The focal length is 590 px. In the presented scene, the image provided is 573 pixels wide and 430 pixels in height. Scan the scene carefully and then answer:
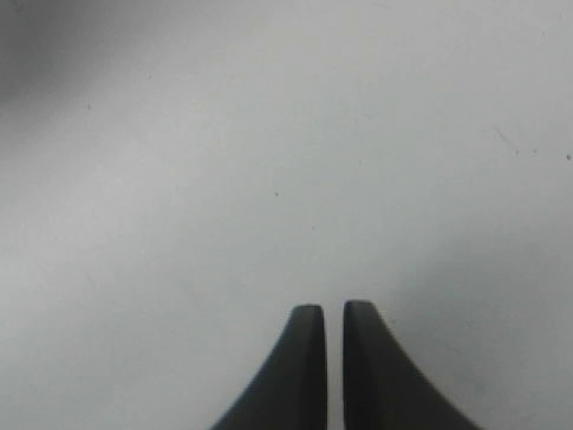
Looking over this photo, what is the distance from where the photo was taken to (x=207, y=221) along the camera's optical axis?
0.220 m

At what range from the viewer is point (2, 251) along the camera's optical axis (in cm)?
21.8

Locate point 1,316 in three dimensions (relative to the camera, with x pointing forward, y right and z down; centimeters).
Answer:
(21.7, -10.0, 3.5)

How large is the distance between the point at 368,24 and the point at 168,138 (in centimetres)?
8.8

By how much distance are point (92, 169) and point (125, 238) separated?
0.090 feet

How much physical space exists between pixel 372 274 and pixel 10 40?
157 millimetres

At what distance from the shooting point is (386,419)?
7.8cm

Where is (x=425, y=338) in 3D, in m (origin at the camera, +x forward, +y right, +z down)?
(0.224, 0.053, 0.047)

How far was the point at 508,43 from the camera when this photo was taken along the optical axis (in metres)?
0.227

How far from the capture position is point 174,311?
0.721ft

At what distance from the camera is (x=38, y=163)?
21.8cm

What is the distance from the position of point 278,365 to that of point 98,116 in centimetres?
15.6

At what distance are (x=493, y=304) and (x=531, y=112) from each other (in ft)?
0.250

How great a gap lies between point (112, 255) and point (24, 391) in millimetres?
56

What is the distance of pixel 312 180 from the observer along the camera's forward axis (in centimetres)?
22.2

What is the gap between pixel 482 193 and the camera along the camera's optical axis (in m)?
0.225

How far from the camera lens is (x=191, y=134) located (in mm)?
221

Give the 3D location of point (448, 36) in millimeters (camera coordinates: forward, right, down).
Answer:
(226, 63, -70)
